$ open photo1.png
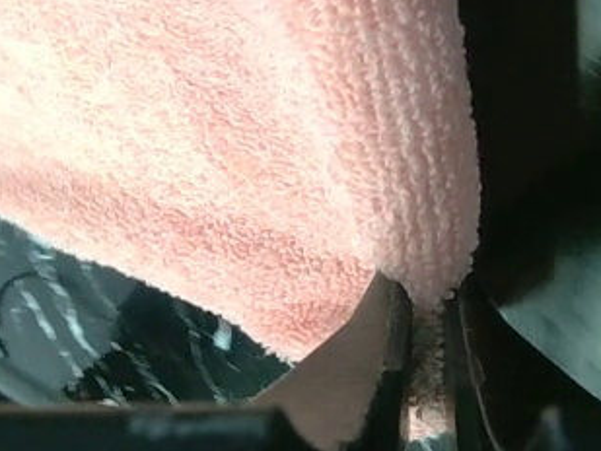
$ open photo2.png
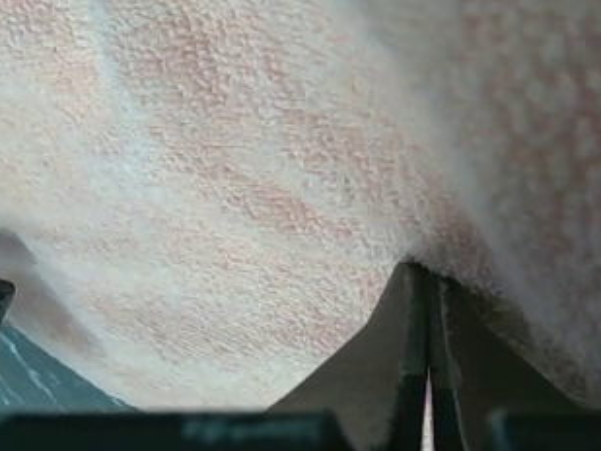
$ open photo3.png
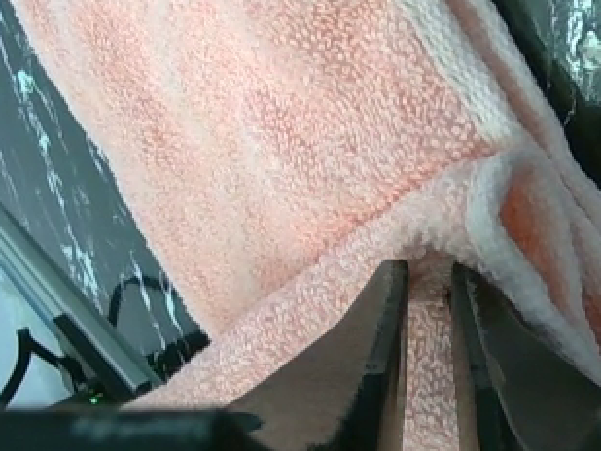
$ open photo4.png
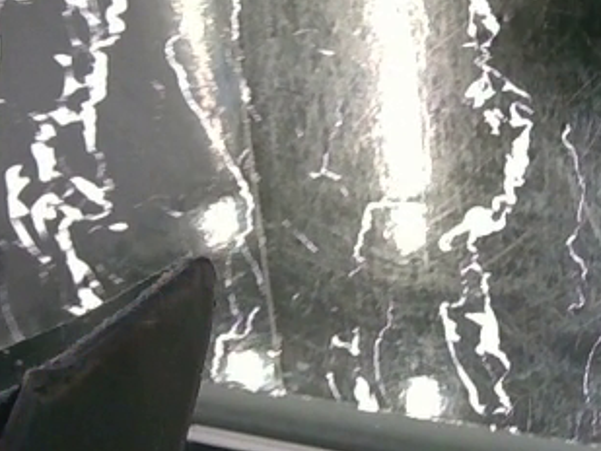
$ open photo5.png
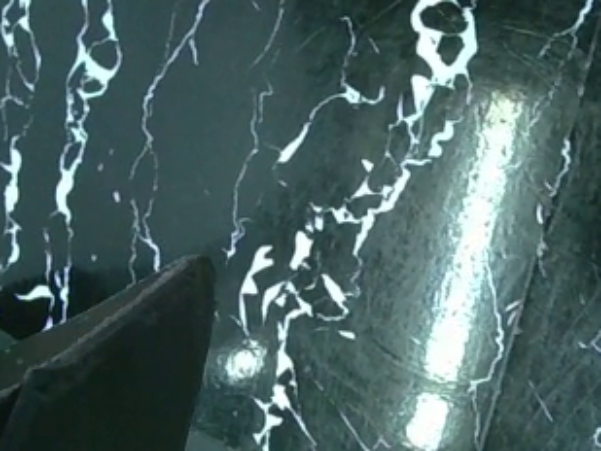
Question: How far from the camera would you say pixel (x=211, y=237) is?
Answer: The distance between the lens and pixel (x=211, y=237) is 312 mm.

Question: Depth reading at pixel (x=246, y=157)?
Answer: In this image, the depth of pixel (x=246, y=157) is roughly 299 mm.

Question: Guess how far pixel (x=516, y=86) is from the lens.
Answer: The depth of pixel (x=516, y=86) is 237 mm.

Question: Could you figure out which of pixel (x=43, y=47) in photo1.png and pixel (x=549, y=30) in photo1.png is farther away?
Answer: Of the two, pixel (x=43, y=47) in photo1.png and pixel (x=549, y=30) in photo1.png, the farther is pixel (x=43, y=47) in photo1.png.

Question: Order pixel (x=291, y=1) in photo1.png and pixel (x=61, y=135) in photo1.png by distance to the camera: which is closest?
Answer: Between pixel (x=291, y=1) in photo1.png and pixel (x=61, y=135) in photo1.png, the one that comes first in depth is pixel (x=291, y=1) in photo1.png.

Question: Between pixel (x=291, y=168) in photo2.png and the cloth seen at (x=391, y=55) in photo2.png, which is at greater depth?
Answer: Between pixel (x=291, y=168) in photo2.png and the cloth seen at (x=391, y=55) in photo2.png, the greater distance from the camera belongs to pixel (x=291, y=168) in photo2.png.

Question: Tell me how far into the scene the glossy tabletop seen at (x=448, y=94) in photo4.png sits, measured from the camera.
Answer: The distance from the camera to the glossy tabletop seen at (x=448, y=94) in photo4.png comes out to 212 mm.

